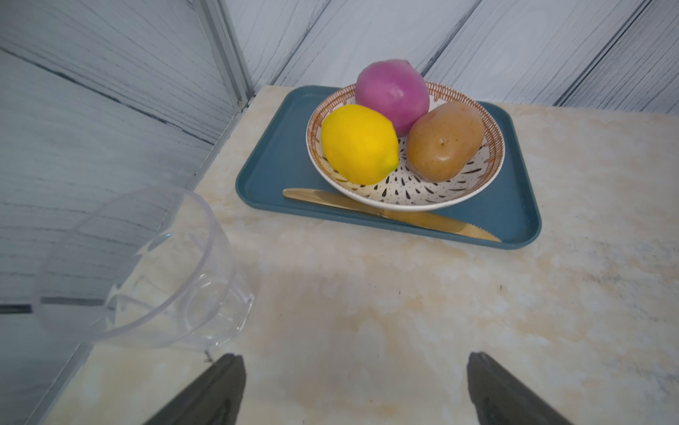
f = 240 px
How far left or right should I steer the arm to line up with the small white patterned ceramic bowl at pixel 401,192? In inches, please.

For the small white patterned ceramic bowl at pixel 401,192: 2.2 in to the right.

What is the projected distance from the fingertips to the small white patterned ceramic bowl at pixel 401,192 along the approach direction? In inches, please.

6.3 in forward.

